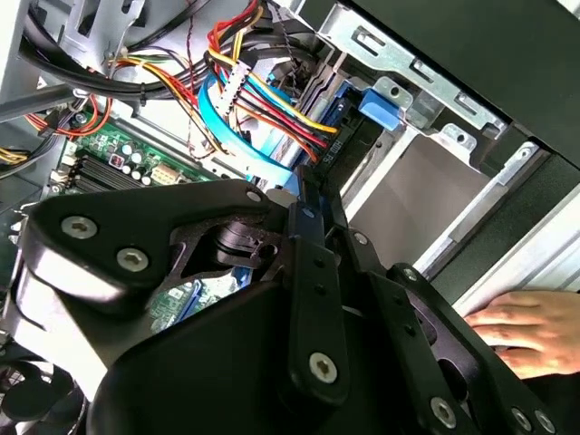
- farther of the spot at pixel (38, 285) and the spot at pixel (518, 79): The spot at pixel (518, 79).
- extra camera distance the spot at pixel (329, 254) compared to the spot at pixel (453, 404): 0.030 metres.
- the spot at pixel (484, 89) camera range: 0.131 metres.
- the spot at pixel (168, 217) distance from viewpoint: 0.085 metres.
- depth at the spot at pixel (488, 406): 0.082 metres.
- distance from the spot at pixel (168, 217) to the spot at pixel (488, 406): 0.087 metres.
